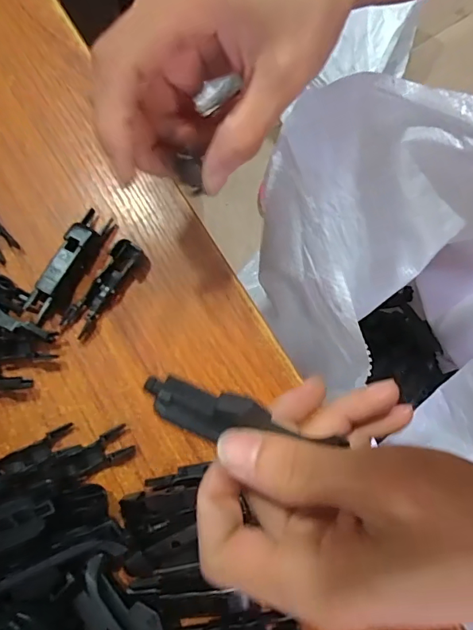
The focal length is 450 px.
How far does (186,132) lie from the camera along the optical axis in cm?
19.5

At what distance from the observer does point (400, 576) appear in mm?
124

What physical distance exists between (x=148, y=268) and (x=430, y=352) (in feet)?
1.049

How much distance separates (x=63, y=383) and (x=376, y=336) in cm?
32.7

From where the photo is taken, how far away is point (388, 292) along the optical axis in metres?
0.354

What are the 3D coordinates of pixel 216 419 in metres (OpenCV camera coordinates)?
(-0.007, 0.037, 0.161)

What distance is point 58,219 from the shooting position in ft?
0.819

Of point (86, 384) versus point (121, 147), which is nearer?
point (121, 147)

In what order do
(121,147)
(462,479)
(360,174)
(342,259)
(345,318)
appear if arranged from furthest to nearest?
(342,259) → (360,174) → (345,318) → (121,147) → (462,479)

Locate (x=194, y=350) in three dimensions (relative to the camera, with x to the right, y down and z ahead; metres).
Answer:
(-0.021, 0.018, 0.233)

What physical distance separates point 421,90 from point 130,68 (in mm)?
196

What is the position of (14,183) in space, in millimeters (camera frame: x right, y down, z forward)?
(-125, -74, 256)

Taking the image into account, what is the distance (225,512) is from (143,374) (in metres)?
0.096

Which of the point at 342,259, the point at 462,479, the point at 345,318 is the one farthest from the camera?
the point at 342,259

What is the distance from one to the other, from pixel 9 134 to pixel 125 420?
0.579 feet

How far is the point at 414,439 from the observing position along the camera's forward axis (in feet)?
1.338

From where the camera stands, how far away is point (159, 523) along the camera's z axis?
211 mm

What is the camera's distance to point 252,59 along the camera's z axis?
173mm

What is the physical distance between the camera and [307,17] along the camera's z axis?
0.169 m

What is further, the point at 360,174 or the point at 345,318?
the point at 360,174

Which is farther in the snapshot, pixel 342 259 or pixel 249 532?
pixel 342 259

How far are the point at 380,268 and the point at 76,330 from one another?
23.0 centimetres

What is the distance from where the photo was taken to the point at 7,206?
25.3 cm
